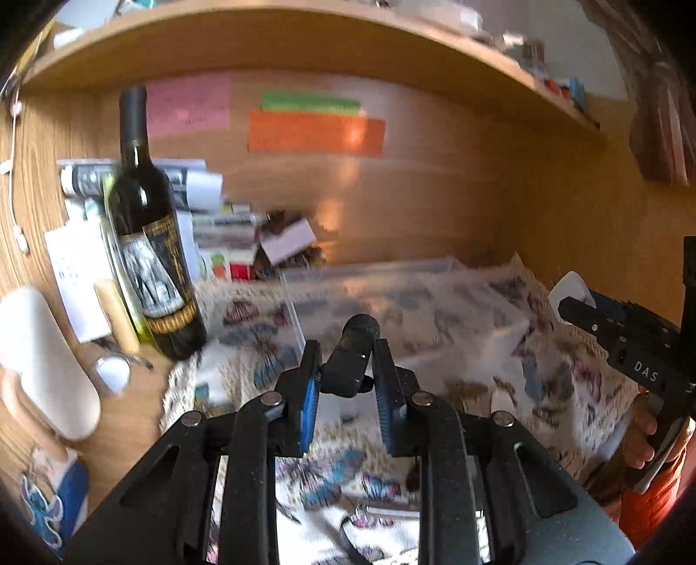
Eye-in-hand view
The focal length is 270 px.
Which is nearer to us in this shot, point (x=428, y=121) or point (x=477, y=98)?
point (x=477, y=98)

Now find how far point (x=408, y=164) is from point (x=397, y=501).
45.2 centimetres

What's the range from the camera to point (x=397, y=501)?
15.6 centimetres

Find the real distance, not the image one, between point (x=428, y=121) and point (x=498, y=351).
36.6 centimetres

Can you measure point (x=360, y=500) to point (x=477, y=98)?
51.0 centimetres

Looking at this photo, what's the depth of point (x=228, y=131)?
30.7 centimetres

